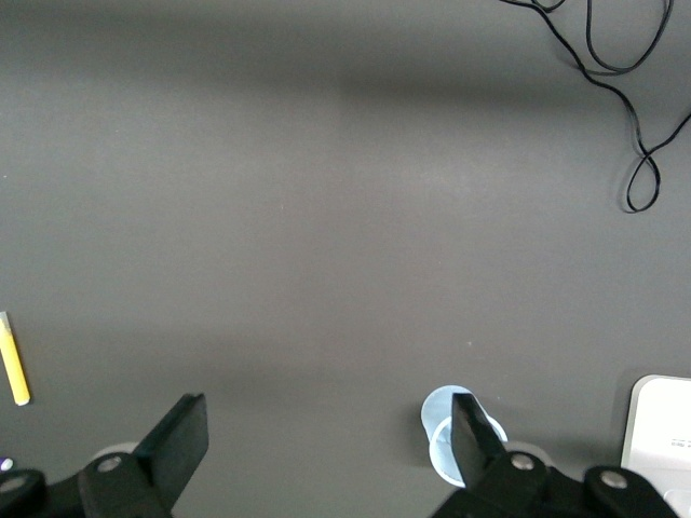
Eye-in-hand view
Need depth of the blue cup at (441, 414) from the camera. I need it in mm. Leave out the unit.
507
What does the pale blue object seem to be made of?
It seems to be made of plastic.
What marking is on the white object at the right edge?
It has small, faint grey printing on it.
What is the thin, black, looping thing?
Cable
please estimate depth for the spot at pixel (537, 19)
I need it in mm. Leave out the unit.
521
